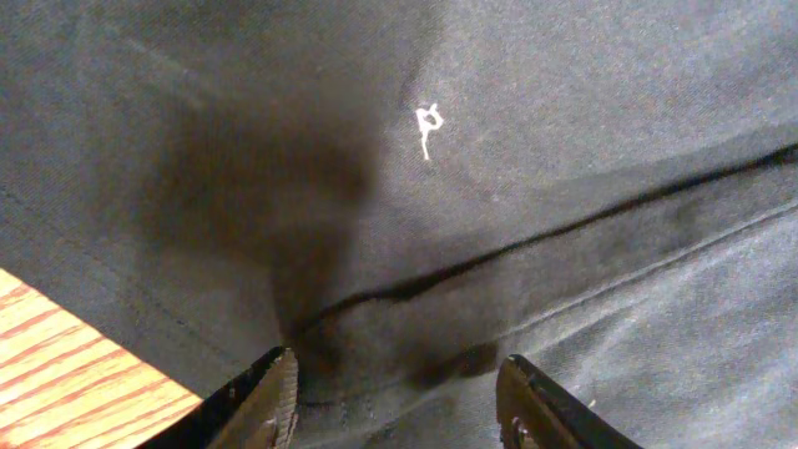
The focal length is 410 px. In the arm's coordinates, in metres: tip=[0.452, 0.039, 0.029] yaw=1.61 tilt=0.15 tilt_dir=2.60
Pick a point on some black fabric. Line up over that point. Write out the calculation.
Black fabric: at (233, 217)
Going straight down, the gripper lands at: (389, 304)
Error right in the picture ≈ -0.044 m
Error up in the picture ≈ 0.028 m
Picture right, in the arm's axes = (cos(yaw), sin(yaw)) = (cos(1.61), sin(1.61)) = (-0.039, 0.999)
Picture up, in the arm's axes = (-sin(yaw), cos(yaw)) = (-0.999, -0.039)
Move = error right × picture right + error up × picture up = -0.044 × (-0.039, 0.999) + 0.028 × (-0.999, -0.039) = (-0.026, -0.045) m
Goal = tip + move = (0.452, 0.039) + (-0.026, -0.045) = (0.426, -0.006) m
Distance to move = √((-0.026)² + (-0.045)²) = 0.052 m
Lined up before moving (within 0.02 m)? 0.052 ≥ 0.02, so no
